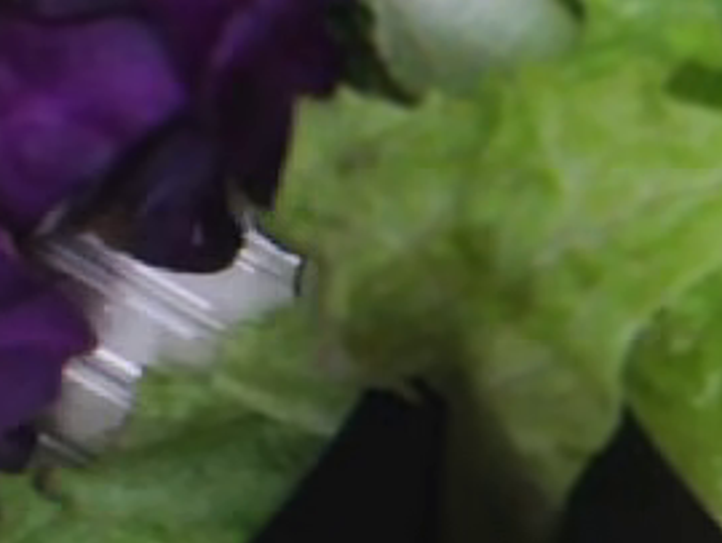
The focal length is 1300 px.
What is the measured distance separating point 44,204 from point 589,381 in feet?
0.19

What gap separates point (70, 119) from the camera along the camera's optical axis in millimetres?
126

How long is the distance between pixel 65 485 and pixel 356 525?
64 mm

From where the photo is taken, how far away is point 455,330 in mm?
104

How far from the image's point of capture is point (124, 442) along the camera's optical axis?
5.82 inches

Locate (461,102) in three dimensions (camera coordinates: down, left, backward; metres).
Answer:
(-0.013, -0.008, -0.104)

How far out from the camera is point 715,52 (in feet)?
0.33

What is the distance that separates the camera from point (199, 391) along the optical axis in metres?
0.14

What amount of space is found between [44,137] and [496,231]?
4.9 cm

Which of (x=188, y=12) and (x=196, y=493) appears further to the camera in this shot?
(x=196, y=493)

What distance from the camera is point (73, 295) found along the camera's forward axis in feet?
0.46

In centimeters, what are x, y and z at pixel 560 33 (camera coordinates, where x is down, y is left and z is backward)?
(-1.9, -1.6, -10.4)

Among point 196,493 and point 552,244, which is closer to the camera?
point 552,244

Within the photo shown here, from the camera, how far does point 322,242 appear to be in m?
0.11

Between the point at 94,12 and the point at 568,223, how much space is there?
0.165 feet

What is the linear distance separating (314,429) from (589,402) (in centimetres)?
4.2

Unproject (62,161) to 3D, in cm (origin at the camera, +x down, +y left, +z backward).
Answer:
(-1.1, 2.8, -12.8)

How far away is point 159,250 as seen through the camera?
0.443 feet

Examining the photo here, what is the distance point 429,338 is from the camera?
106 millimetres
